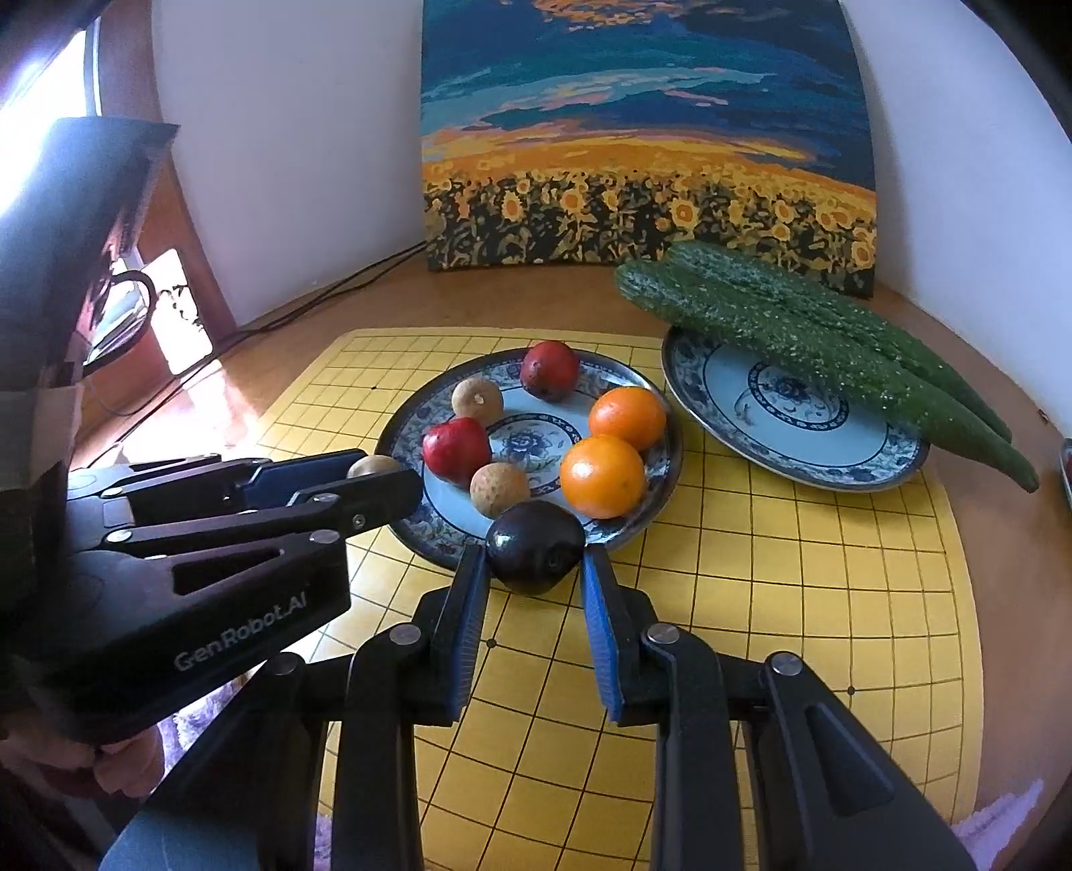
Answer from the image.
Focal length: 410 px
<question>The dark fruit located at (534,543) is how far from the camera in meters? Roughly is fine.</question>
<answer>0.11 meters.</answer>
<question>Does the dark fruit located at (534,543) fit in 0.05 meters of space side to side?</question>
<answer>Yes.</answer>
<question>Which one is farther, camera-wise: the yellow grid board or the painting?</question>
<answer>The painting.</answer>
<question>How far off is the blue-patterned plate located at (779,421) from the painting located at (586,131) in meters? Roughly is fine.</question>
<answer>0.33 meters.</answer>
